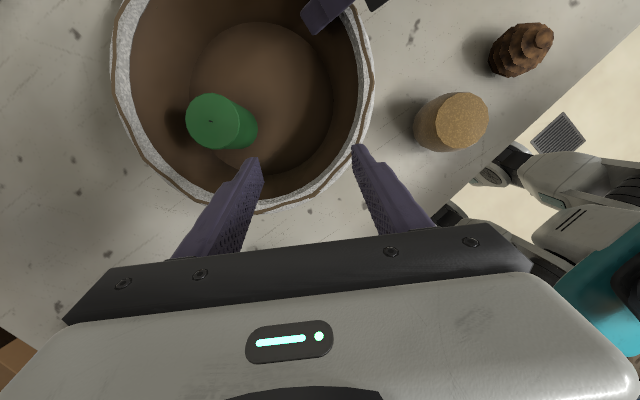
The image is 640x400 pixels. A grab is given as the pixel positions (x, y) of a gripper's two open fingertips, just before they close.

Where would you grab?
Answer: [[443, 85], [448, 158]]

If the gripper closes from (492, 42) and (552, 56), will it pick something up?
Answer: Yes

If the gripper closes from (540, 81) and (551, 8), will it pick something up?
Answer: No

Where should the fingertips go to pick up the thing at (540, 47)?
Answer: [[512, 19], [528, 79]]

